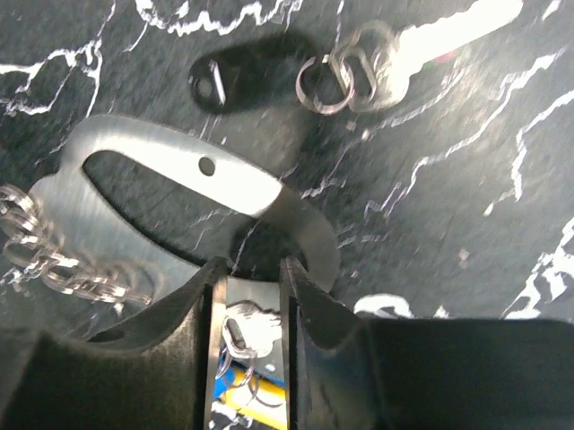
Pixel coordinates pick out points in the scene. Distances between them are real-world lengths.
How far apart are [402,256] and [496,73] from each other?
6.6cm

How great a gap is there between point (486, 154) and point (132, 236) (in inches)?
5.54

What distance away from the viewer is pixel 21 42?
0.486 feet

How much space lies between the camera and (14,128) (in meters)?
0.16

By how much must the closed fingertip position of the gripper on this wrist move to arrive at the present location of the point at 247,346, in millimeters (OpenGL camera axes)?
(-4, -40, -25)

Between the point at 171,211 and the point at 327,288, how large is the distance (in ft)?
0.23

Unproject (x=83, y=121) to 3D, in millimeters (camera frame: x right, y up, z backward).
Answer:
(-82, 38, -154)

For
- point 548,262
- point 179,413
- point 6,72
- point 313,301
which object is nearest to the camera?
point 179,413

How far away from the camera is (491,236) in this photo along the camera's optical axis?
13.3cm

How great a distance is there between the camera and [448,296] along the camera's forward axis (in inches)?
5.68

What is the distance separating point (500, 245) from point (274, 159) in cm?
8.3

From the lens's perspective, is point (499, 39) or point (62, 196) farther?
point (62, 196)

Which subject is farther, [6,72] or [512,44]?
[6,72]

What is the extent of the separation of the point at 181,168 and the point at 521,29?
0.12m

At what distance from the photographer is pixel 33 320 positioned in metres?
0.20

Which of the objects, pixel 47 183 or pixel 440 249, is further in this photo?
pixel 47 183

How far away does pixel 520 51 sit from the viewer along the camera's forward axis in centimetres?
11.3

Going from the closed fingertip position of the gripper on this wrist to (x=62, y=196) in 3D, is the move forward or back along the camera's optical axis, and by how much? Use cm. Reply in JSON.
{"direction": "forward", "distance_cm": 2.1}

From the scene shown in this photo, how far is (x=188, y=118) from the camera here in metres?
0.14

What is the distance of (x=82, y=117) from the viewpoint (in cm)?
15.3

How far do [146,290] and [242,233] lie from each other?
0.06 m

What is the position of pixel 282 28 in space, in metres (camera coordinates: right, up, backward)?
(-0.001, 0.060, -0.125)

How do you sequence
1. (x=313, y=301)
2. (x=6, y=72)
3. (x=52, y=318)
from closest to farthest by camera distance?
(x=313, y=301) < (x=6, y=72) < (x=52, y=318)

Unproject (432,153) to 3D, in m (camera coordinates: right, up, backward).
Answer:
(0.047, 0.020, -0.128)

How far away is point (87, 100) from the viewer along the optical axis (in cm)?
15.0

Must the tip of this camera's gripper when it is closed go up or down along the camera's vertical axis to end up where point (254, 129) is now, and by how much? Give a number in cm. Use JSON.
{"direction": "up", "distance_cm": 5.0}

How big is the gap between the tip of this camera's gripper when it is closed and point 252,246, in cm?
1.0
